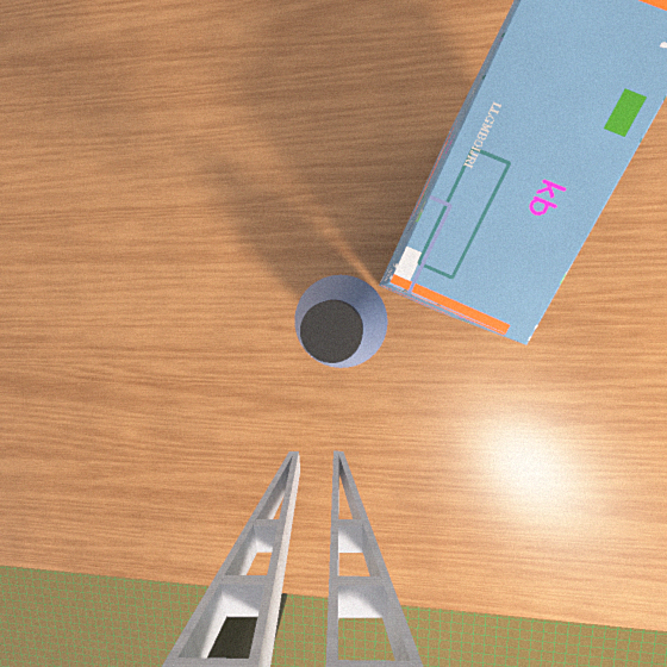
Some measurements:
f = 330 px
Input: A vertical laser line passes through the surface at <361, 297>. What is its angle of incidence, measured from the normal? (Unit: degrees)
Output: ~62°
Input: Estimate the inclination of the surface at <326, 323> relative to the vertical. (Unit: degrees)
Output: ~90°
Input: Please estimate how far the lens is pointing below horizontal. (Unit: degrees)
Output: ~79°
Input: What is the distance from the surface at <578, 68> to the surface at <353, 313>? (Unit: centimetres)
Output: ~11.5cm
